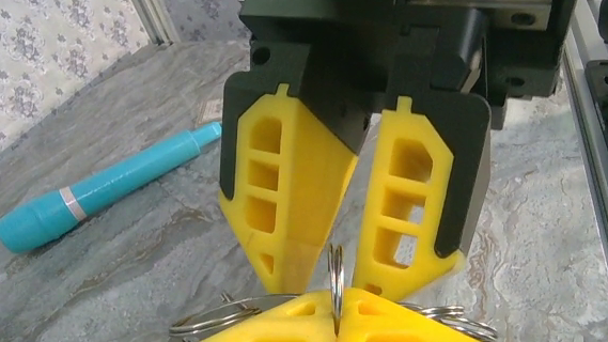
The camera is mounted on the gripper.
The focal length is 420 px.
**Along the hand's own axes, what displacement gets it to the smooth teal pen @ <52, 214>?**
10.5 in left / 5.9 in down / 10.3 in forward

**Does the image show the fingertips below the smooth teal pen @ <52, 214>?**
Yes

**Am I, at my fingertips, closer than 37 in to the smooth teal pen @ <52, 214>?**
Yes

